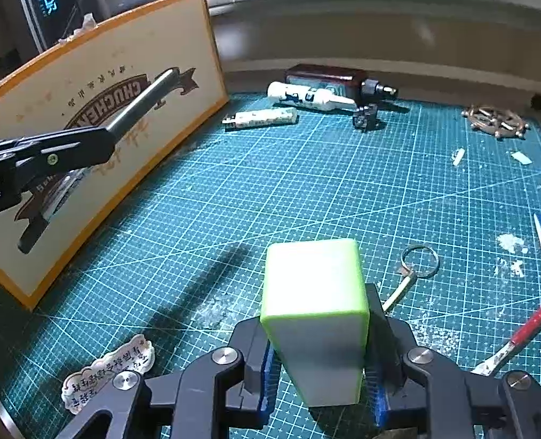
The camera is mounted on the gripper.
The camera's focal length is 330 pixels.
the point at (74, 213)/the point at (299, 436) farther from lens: the point at (74, 213)
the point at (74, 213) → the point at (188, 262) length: 5 inches
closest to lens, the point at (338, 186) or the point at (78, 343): the point at (78, 343)
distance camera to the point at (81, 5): 18 inches
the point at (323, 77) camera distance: 13 inches
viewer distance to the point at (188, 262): 9 inches
